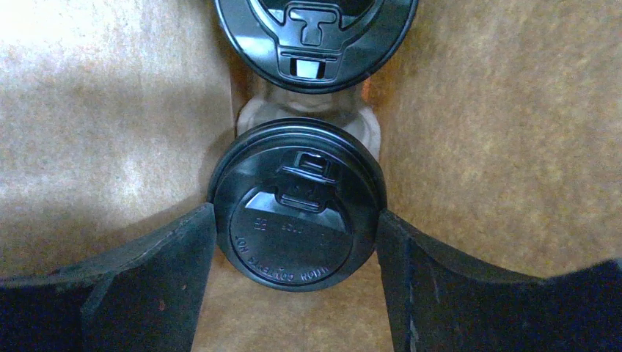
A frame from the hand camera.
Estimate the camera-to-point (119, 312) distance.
7.3 centimetres

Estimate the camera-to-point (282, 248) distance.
14.4 centimetres

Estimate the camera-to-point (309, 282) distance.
14.9 centimetres

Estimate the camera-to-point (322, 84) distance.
13.7 centimetres

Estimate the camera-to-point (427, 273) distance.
8.1 centimetres

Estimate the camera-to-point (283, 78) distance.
13.6 centimetres

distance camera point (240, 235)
14.2 centimetres

